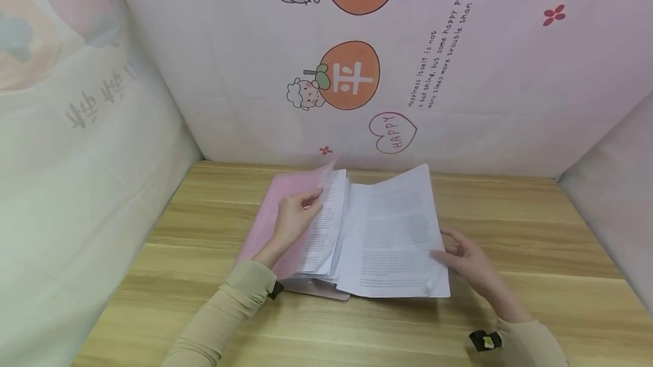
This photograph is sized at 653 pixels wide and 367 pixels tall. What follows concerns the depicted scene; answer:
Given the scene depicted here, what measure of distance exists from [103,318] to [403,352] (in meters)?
0.54

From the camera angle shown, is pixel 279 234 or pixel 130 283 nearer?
pixel 279 234

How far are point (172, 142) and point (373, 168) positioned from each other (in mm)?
538

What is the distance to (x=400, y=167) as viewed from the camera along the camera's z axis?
772 mm

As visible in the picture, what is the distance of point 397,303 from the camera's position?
0.55 m

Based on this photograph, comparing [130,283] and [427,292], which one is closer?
[427,292]

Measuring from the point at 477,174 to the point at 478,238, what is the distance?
0.23m

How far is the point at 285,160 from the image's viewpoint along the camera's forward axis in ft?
2.59

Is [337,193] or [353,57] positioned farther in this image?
[337,193]

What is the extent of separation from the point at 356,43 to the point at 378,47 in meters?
0.04

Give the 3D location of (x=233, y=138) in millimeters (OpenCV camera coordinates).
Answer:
(-253, -138, 752)

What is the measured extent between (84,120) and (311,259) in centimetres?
48.4

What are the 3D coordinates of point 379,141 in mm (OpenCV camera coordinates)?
(131, -115, 705)

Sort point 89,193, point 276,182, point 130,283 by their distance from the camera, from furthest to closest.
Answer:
point 276,182 → point 130,283 → point 89,193

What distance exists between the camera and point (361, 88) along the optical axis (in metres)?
0.59

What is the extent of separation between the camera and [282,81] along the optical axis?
594 mm

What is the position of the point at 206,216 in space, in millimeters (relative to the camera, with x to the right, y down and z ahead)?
(-292, 89, 674)

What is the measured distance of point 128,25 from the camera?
1.718 feet

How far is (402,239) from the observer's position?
1.901 ft

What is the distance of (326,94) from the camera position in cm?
61.0

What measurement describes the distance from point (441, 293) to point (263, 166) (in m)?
0.56

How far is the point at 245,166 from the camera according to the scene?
81.3 centimetres

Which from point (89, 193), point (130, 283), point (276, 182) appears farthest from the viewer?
point (276, 182)
